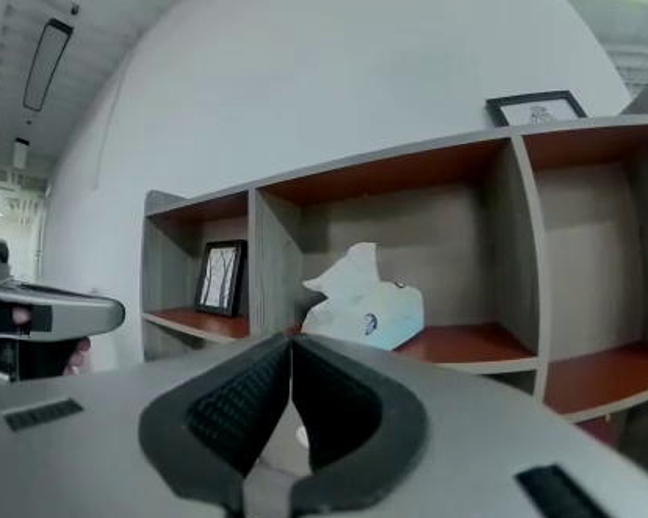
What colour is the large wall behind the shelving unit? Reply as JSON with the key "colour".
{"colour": "white"}
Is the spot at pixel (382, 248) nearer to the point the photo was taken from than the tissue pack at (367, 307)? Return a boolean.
false
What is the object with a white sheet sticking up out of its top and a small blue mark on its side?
It is a pack of tissues.
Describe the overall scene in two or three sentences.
A shelving unit with several open compartments stands against a plain wall, holding a few items including framed pictures. A dark-tipped gripper is in the foreground, and part of another device with someone's fingers shows at the left edge.
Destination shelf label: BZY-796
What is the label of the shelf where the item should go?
The item should go to the shelf labelled BZY-796.
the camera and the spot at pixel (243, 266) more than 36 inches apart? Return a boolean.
false
